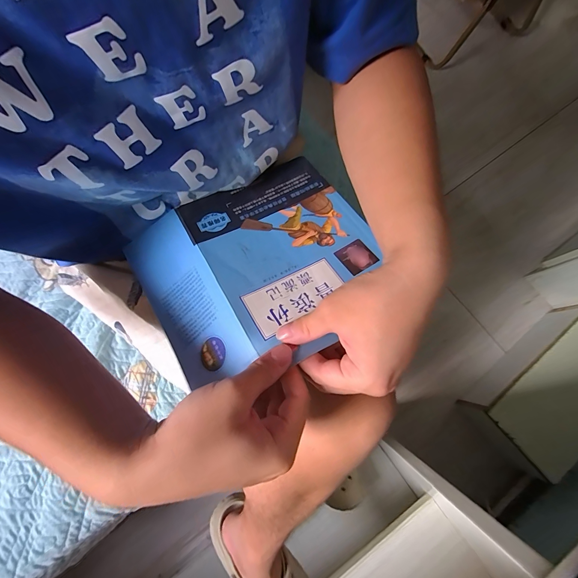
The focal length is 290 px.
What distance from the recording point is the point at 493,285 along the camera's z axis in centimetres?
101.4

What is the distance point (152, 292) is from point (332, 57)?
0.904 ft

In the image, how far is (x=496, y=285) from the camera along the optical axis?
39.51 inches

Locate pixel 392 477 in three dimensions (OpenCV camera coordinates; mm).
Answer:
(268, 486, 756)

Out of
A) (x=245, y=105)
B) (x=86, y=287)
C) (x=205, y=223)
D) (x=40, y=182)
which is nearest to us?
(x=40, y=182)

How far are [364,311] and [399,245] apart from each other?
0.186ft

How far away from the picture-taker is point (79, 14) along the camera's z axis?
153 millimetres

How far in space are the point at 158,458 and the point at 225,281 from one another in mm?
153

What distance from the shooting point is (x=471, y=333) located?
97.3cm

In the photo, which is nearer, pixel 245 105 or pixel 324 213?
pixel 245 105

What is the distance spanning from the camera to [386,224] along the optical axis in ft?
0.726

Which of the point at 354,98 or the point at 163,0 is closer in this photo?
the point at 163,0

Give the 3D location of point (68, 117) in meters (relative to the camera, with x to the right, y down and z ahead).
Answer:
(-0.144, -0.112, 0.191)

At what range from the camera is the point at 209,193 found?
339 mm

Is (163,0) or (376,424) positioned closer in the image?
(163,0)

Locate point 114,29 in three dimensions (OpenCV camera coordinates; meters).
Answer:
(-0.098, -0.145, 0.164)

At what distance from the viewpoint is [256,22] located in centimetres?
19.7

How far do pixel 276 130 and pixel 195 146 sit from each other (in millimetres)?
87

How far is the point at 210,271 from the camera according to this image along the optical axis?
0.928 ft

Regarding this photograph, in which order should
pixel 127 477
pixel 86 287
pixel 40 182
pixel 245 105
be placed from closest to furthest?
pixel 127 477 < pixel 40 182 < pixel 245 105 < pixel 86 287

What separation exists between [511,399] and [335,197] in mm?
992

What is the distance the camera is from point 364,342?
0.189 meters

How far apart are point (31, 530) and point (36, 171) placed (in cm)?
48.1
